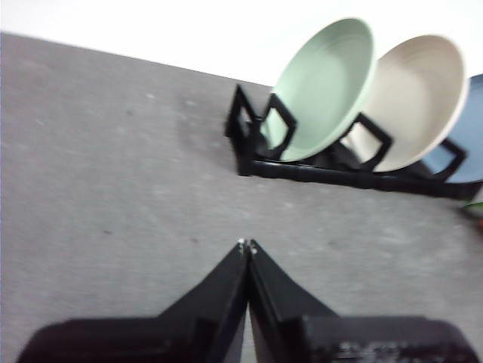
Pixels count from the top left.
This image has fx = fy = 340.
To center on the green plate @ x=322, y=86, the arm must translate right.
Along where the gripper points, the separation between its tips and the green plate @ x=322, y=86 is 0.375 metres.
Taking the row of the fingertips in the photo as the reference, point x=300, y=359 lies below it.
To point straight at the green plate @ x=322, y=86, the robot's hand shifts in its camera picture up.
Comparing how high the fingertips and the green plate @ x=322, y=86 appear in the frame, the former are lower.
